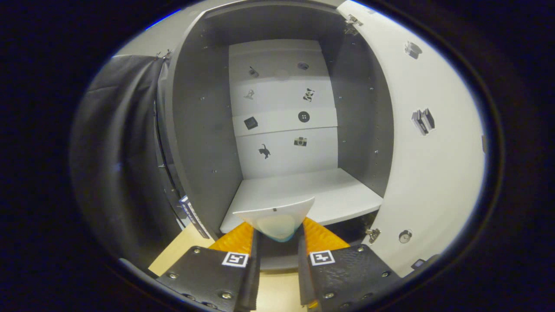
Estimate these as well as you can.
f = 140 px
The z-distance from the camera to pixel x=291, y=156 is 491 millimetres.
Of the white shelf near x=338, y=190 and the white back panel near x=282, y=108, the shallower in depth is the white shelf.
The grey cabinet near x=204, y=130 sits 232 millimetres from the camera.
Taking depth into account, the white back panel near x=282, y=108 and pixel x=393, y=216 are 467 millimetres apart.
